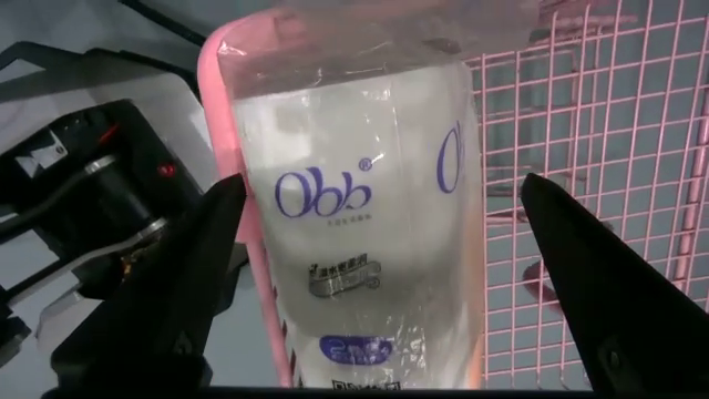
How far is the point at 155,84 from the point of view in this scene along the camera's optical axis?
0.60 m

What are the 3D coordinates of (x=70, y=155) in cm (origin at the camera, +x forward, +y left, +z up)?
(66.4, 51.3, 9.1)

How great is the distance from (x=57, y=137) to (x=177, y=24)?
305mm

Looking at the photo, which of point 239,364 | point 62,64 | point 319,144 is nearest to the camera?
point 319,144

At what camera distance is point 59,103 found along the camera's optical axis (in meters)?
0.60

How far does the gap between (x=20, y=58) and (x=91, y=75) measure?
0.460 feet

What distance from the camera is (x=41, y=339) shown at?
0.74 meters

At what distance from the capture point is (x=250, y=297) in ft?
3.07

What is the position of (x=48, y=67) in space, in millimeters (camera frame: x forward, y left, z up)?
(605, 505, 233)

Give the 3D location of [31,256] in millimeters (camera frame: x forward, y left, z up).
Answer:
(850, 745, -121)

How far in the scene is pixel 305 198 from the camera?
11.1cm

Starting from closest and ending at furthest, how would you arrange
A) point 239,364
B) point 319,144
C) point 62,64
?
point 319,144 → point 62,64 → point 239,364

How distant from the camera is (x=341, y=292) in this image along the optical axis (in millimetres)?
119

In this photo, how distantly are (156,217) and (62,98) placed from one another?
258 millimetres

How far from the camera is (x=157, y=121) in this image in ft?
2.03

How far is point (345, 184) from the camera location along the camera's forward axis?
108 mm

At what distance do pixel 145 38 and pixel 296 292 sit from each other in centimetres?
78.7

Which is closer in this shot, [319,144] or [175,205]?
[319,144]

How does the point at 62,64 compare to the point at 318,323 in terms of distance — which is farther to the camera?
the point at 62,64

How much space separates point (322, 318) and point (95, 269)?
2.899 feet

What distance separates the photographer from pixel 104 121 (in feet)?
2.11

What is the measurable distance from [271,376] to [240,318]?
20.3cm

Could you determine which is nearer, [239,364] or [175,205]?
[175,205]
